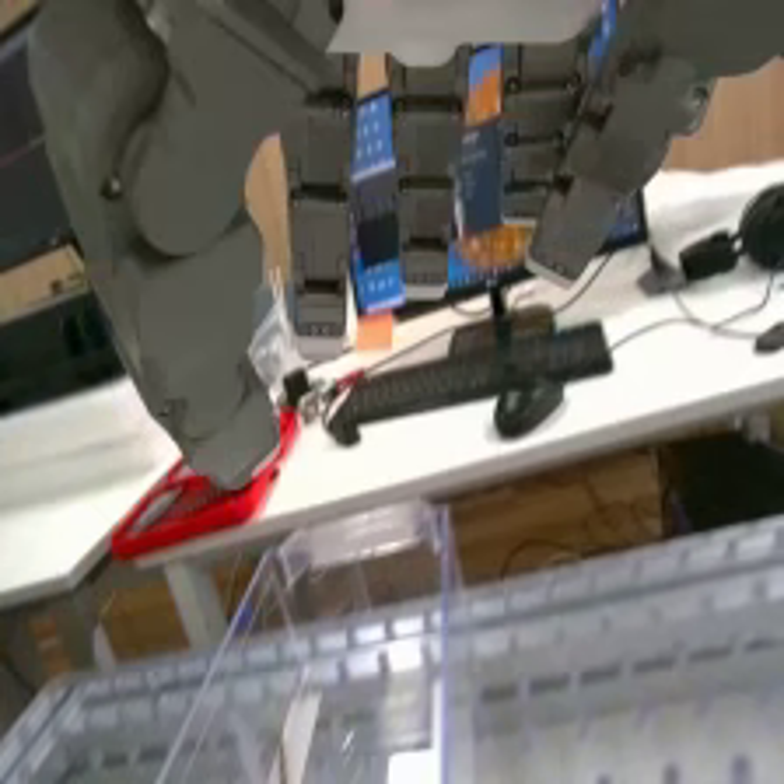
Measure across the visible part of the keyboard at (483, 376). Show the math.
Physical span ≈ 42.2 cm
Opposite edges: (334, 418), (603, 343)
Span in pixels = √((603 − 334)² + (418 − 343)²) = 279 px
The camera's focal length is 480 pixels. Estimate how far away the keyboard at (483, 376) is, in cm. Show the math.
Distance = focal length × physical span ÷ span in pixels = 480 × 42.2 ÷ 279 = 72.6 cm
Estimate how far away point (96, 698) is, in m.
0.32
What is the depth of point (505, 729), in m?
0.22
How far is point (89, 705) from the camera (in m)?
0.31
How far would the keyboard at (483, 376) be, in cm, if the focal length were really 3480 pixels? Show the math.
Distance = focal length × physical span ÷ span in pixels = 3480 × 42.2 ÷ 279 = 526.4 cm
